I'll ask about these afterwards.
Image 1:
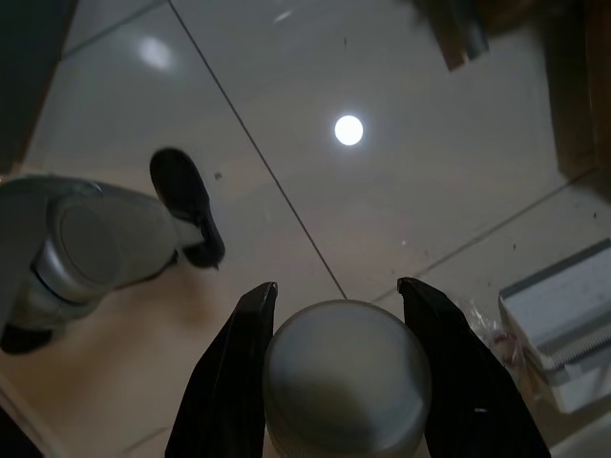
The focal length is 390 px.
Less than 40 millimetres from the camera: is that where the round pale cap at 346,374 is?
No
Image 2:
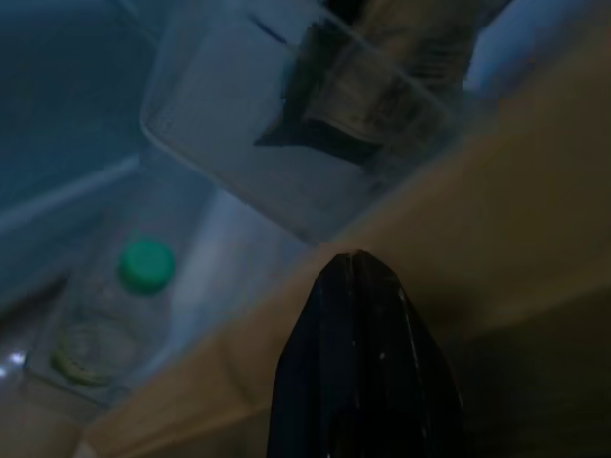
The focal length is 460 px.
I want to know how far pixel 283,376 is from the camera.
About 76 millimetres
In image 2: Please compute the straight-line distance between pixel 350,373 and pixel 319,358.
About 6 millimetres
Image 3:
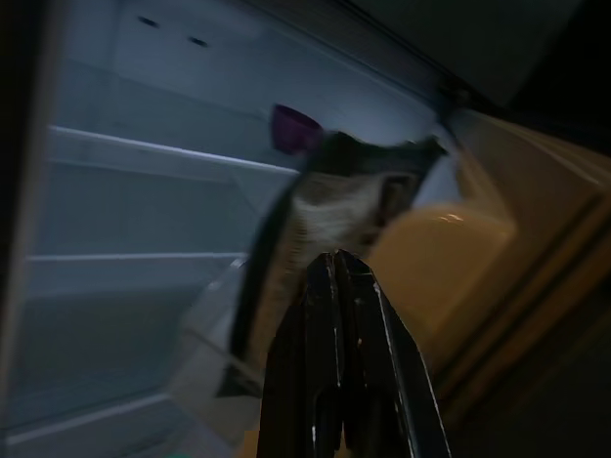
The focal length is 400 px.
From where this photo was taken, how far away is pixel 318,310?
About 79 millimetres
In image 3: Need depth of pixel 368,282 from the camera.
About 85 millimetres
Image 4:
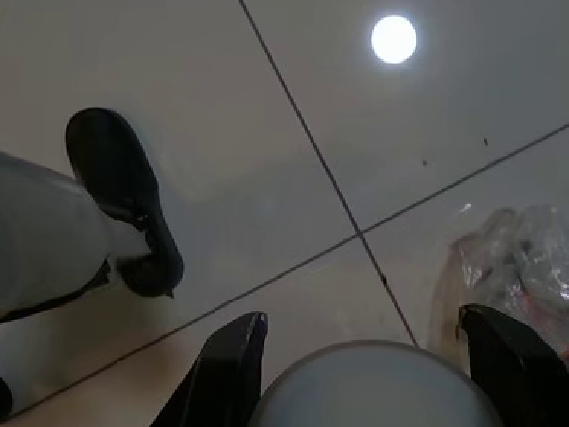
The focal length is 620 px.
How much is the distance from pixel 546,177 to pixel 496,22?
About 154 millimetres
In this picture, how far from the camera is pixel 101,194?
About 572 millimetres
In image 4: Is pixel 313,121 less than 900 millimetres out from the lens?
Yes
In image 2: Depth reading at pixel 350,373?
About 70 millimetres
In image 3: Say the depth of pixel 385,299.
About 85 millimetres
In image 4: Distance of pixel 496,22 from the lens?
About 573 millimetres
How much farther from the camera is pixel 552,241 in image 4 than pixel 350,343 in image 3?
478 millimetres
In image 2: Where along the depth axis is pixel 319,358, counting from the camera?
About 72 millimetres
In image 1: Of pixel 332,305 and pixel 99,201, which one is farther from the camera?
Pixel 99,201
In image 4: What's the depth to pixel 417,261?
About 584 millimetres
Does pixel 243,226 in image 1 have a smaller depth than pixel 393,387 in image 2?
No
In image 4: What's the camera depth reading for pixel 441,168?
About 579 millimetres
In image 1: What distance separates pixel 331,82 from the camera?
About 576 millimetres
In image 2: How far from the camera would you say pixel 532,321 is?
About 79 millimetres
